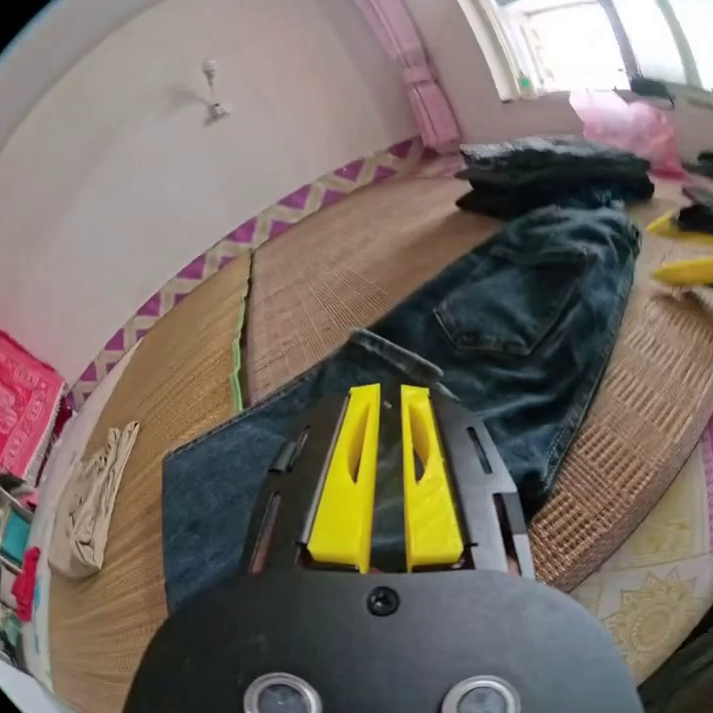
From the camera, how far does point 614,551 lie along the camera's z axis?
6.06 inches

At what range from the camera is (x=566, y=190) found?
1.995 ft

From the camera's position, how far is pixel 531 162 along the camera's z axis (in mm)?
610

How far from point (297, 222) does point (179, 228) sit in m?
1.142

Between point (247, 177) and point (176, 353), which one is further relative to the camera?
point (247, 177)

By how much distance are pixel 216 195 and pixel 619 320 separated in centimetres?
295.6

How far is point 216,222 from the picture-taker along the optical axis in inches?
93.01

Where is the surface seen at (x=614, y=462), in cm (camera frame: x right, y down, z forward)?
(28.7, 11.2, 21.4)

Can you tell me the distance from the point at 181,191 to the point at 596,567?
3189mm

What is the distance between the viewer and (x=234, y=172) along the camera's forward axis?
7.200ft

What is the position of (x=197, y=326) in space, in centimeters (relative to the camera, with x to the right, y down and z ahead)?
(-92.9, -18.7, 151.9)

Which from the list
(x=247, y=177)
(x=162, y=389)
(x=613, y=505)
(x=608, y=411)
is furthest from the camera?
(x=247, y=177)

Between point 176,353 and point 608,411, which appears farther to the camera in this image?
point 176,353

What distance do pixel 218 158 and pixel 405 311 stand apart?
267.9 cm

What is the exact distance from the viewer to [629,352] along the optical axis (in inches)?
11.27

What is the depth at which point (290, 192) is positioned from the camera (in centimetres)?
246.2

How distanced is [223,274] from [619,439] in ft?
8.635

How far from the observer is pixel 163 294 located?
8.054 feet

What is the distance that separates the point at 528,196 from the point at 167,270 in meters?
2.922

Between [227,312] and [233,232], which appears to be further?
[233,232]

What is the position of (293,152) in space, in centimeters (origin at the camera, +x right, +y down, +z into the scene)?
(-63.4, -192.6, 227.5)

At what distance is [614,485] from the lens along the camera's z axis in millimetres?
198

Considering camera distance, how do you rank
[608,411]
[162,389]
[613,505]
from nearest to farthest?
1. [613,505]
2. [608,411]
3. [162,389]
